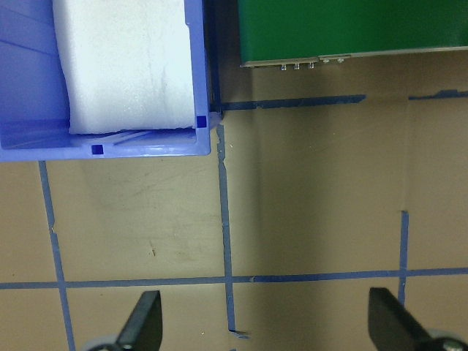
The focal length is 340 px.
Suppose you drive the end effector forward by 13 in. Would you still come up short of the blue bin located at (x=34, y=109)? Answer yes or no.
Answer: No.
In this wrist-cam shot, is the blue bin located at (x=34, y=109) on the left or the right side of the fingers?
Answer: Going by the photo, left.
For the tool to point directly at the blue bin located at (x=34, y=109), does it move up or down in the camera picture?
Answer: Up in the wrist-cam view.
